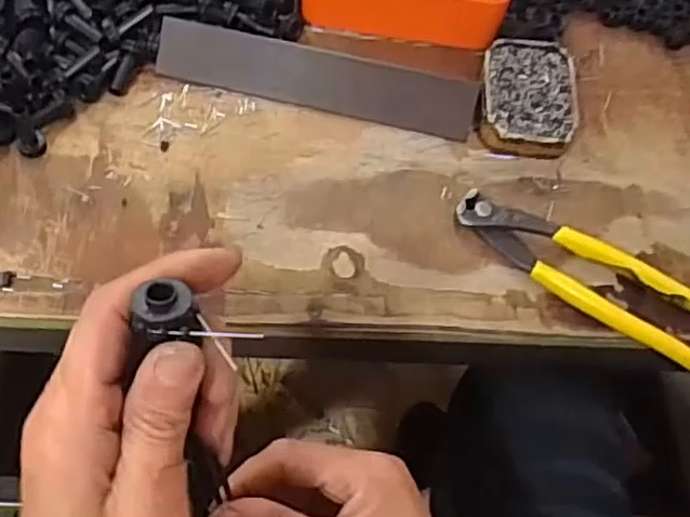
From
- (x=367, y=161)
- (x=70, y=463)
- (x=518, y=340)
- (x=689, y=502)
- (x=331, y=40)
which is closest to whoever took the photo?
(x=70, y=463)

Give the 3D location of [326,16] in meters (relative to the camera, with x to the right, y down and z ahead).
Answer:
(-0.016, -0.173, 0.549)

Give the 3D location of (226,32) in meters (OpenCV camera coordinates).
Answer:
(-0.083, -0.153, 0.513)

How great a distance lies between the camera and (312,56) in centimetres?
51.3

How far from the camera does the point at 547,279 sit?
0.459 m

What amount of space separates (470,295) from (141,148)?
231mm

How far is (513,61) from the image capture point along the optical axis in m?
0.531

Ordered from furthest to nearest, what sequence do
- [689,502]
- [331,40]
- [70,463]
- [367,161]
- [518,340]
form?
[689,502] > [331,40] > [367,161] > [518,340] > [70,463]

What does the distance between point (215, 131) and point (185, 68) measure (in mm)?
55

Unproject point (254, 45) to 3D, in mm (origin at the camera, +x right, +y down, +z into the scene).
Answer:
(-63, -144, 514)

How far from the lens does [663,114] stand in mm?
541

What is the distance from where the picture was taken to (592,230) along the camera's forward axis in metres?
0.491

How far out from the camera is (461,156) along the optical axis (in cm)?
50.7

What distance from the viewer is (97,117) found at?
0.490 meters

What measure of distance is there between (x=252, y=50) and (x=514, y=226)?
0.211 m

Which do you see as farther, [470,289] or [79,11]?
[79,11]

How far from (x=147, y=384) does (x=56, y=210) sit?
0.269 metres

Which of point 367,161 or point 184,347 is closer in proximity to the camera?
point 184,347

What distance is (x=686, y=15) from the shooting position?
0.566m

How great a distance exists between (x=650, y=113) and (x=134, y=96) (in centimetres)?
35.3

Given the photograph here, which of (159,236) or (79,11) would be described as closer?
(159,236)

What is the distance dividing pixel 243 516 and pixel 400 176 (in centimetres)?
25.7

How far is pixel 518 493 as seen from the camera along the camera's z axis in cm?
48.0
